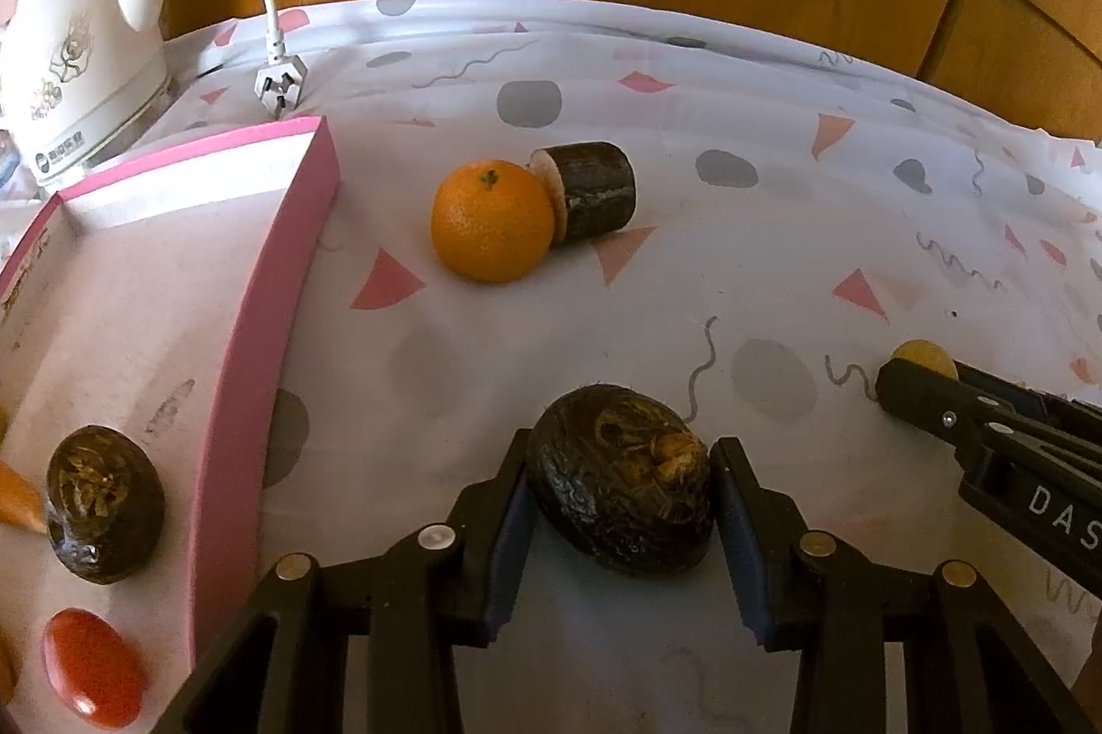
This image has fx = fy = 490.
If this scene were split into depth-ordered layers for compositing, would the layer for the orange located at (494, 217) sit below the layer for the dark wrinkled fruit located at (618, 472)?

Yes.

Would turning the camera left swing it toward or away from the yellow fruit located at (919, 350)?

Away from.

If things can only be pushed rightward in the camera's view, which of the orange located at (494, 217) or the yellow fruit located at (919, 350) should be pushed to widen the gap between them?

The yellow fruit.

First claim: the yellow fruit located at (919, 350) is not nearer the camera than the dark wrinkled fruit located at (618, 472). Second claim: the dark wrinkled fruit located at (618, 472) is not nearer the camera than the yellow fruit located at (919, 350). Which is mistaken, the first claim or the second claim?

The second claim.

